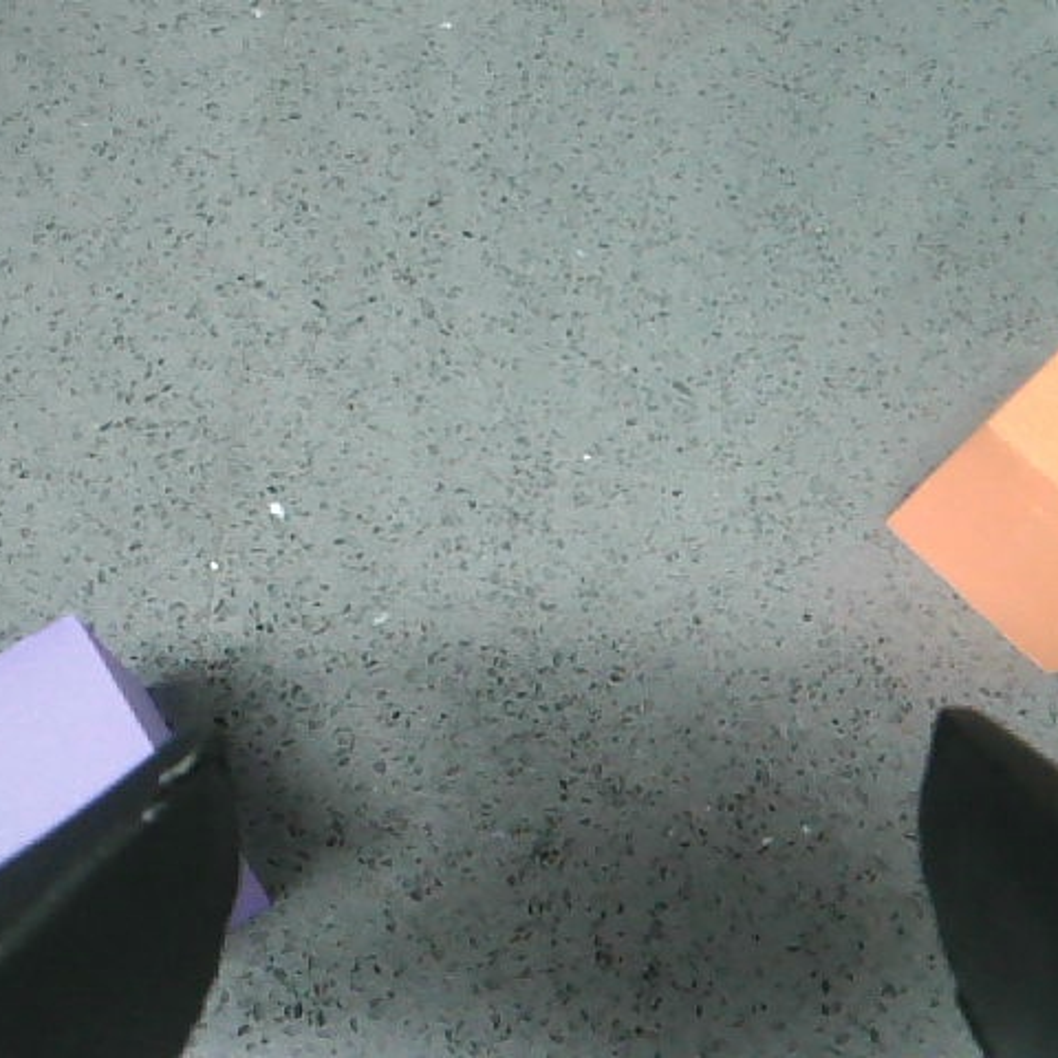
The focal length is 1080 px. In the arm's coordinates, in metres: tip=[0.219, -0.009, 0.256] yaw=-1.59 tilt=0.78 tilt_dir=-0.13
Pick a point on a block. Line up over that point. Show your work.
Block: pixel (3, 750)
Where the gripper would land: (532, 901)
Gap right in the picture: about -0.096 m
Gap up in the picture: about 0.022 m
Picture right, in the arm's axes = (cos(yaw), sin(yaw)) = (cos(-1.59), sin(-1.59)) = (-0.019, -1.000)
Picture up, in the arm's axes = (-sin(yaw), cos(yaw)) = (1.000, -0.019)
Move = gap right * picture right + gap up * picture up = -0.096 * (-0.019, -1.000) + 0.022 * (1.000, -0.019) = (0.024, 0.096) m
Goal = tip + move = (0.219, -0.009) + (0.024, 0.096) = (0.243, 0.087) m
Distance to move = sqrt(0.024^2 + 0.096^2) = 0.099 m
Lined up before moving (within 0.02 m)? 0.099 >= 0.02, so no
